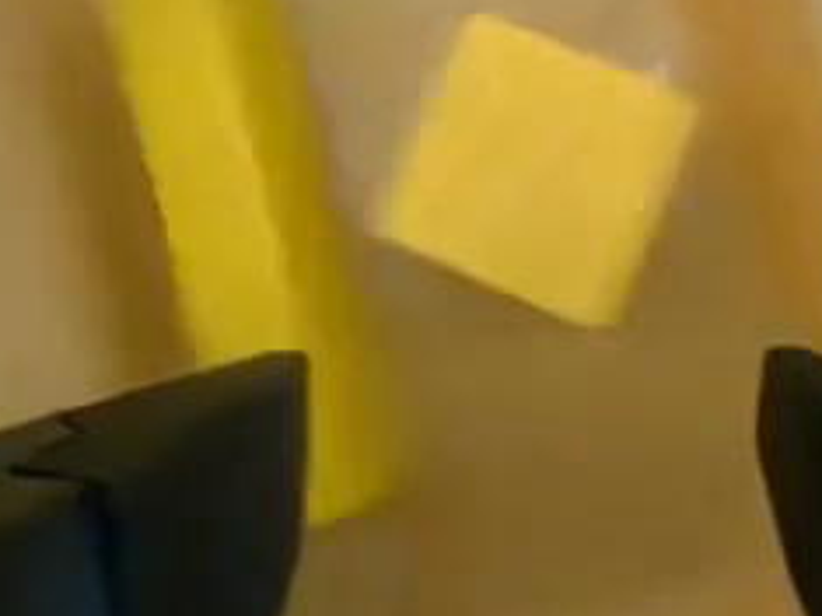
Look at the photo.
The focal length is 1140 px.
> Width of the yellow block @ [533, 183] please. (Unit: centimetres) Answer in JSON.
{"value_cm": 3.0}
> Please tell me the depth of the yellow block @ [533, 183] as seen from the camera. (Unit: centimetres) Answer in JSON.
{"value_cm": 13.1}
